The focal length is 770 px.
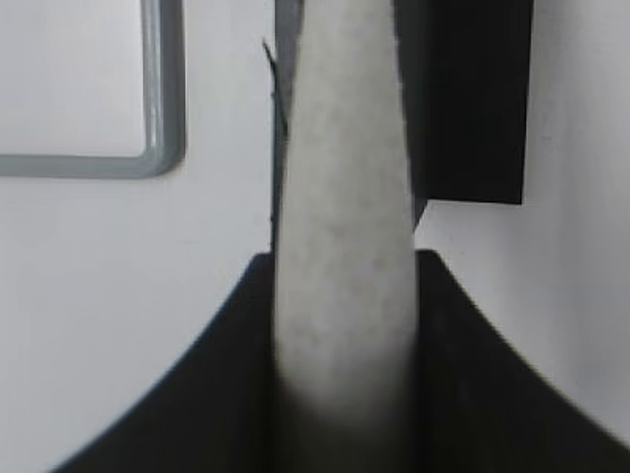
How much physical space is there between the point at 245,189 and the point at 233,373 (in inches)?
7.13

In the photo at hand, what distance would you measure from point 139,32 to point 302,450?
7.68 inches

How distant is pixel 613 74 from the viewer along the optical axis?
0.750ft

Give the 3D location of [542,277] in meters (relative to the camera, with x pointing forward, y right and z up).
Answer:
(0.249, 0.074, -0.013)

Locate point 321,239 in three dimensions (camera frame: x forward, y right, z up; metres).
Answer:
(0.095, 0.001, 0.000)

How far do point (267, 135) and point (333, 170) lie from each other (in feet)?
0.538

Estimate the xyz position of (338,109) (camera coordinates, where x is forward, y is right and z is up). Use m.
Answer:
(0.100, 0.003, 0.017)

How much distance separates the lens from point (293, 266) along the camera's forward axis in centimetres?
9.6

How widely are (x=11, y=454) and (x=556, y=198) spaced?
0.731 feet

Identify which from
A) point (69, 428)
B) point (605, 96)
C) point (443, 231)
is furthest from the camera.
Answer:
point (69, 428)

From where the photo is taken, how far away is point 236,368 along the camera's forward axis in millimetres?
87

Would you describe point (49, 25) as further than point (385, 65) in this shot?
Yes

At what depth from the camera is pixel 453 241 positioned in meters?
0.253

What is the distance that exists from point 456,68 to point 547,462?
0.598 feet

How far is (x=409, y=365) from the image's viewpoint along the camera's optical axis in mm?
94

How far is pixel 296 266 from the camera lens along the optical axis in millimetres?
95

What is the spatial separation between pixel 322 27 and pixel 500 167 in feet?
0.484

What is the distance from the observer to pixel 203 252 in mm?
273

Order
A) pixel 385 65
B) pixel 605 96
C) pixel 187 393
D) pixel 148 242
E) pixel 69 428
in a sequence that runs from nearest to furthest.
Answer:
pixel 187 393 → pixel 385 65 → pixel 605 96 → pixel 148 242 → pixel 69 428

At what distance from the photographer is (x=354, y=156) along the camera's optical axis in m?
0.097

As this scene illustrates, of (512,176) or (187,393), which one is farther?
(512,176)

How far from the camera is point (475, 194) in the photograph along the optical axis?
244 millimetres

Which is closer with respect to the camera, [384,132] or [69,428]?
[384,132]
